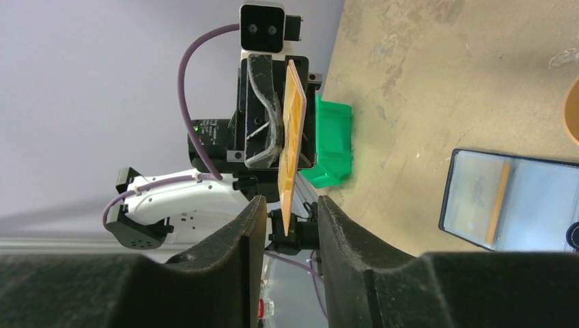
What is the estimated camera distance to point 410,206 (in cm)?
43.6

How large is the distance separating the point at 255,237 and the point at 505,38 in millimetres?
363

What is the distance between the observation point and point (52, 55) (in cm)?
64.4

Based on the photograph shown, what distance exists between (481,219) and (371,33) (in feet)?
1.35

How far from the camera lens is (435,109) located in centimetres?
40.4

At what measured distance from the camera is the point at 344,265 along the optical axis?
0.07 meters

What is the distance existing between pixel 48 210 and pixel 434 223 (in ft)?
3.04

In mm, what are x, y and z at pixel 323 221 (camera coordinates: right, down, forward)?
(11, 20, 114)

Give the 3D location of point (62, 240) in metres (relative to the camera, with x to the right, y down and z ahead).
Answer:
(-0.649, 0.199, 0.817)

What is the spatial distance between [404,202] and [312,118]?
0.25m

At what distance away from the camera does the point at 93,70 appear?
2.216 ft

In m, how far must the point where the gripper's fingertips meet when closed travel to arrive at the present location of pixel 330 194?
0.55

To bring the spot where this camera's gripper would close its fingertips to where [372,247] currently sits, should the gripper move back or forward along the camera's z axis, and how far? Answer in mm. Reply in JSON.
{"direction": "back", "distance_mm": 70}

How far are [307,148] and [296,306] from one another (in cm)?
69.5

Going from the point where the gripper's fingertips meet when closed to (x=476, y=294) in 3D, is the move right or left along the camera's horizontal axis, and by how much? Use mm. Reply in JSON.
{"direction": "right", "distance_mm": 21}

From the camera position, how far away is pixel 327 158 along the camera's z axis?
0.58 metres

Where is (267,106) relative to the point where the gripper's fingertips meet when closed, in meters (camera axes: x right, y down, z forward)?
(-0.018, -0.060, 0.064)

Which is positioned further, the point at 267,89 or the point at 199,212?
the point at 199,212

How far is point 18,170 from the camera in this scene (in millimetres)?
721

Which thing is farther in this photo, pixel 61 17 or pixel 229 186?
pixel 61 17

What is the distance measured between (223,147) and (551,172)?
31.4 cm

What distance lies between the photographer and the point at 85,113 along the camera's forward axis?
707 mm

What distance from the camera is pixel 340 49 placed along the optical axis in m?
0.70

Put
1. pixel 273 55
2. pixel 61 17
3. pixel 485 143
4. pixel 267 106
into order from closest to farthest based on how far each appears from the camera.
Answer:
pixel 267 106
pixel 273 55
pixel 485 143
pixel 61 17

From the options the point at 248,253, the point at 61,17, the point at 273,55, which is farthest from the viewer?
the point at 61,17

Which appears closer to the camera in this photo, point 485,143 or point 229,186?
point 485,143

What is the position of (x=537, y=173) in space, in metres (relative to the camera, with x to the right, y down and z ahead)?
(0.222, 0.004, 0.268)
